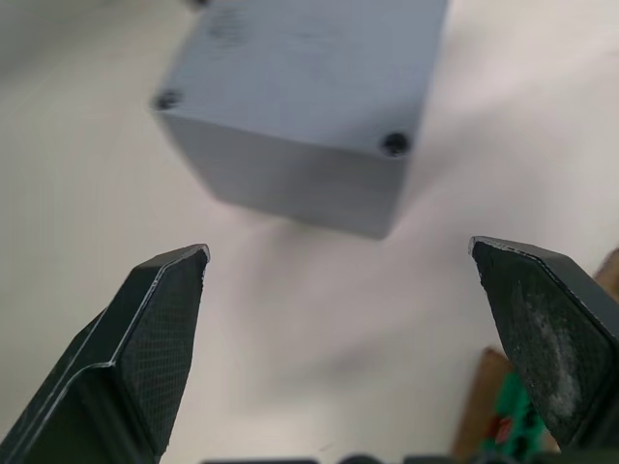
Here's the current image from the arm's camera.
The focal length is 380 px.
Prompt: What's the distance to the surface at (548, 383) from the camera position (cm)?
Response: Approx. 7.3 centimeters.

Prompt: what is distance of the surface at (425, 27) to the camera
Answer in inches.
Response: Approx. 4.5 inches.

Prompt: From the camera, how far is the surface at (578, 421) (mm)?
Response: Approx. 65 millimeters.

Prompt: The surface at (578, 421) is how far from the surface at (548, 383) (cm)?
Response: Approx. 0.9 centimeters.

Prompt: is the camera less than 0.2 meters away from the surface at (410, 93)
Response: Yes.

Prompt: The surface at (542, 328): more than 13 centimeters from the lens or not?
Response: No.

